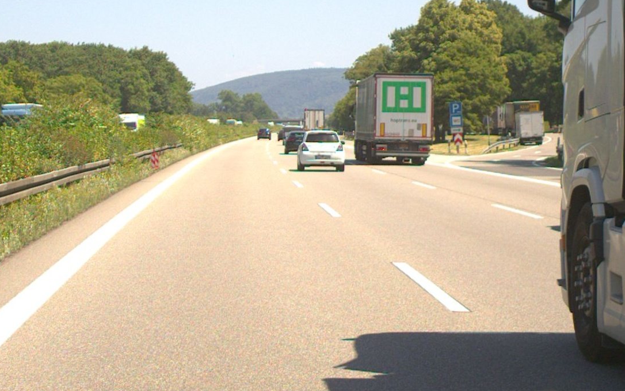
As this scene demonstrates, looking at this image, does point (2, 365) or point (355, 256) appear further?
point (355, 256)

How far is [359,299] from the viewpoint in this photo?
17.5 meters

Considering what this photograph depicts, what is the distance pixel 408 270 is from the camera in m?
21.1

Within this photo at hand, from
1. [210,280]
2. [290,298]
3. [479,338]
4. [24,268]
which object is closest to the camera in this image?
[479,338]

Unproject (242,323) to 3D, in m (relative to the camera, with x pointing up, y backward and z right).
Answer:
(-0.99, -15.39, -0.55)

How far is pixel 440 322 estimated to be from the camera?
15612 millimetres

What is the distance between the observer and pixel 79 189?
34.5 meters

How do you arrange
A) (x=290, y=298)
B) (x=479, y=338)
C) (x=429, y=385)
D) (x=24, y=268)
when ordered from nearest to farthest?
(x=429, y=385), (x=479, y=338), (x=290, y=298), (x=24, y=268)

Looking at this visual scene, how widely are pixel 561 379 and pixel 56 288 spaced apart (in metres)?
7.27

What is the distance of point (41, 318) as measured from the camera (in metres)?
15.5

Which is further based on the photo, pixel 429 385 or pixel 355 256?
pixel 355 256

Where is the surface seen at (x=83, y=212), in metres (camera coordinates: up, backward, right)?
(-0.28, -32.16, -3.75)

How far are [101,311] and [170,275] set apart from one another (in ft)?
13.0

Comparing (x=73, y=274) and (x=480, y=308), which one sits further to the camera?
(x=73, y=274)

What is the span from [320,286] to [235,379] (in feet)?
22.9

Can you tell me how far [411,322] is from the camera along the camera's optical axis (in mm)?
15606

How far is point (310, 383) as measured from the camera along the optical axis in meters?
11.8

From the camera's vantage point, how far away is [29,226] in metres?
25.9

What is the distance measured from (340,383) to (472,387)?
789mm

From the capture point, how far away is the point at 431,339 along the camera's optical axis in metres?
14.4

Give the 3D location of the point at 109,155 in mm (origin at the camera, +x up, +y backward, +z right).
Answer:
(955, -47355, -4891)

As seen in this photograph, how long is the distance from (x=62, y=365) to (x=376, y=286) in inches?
265

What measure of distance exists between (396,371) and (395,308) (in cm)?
419
